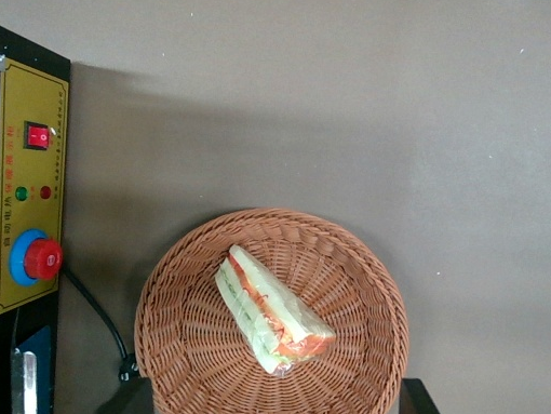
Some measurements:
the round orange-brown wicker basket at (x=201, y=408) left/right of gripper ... Left.
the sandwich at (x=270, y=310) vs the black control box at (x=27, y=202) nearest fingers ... The sandwich.
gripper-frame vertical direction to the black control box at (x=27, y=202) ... Up.
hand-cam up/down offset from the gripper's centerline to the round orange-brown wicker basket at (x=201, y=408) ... 0.18 m down.
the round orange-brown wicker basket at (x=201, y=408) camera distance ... 0.48 m.
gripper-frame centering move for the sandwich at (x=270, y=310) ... 0.02 m left / 0.04 m down.
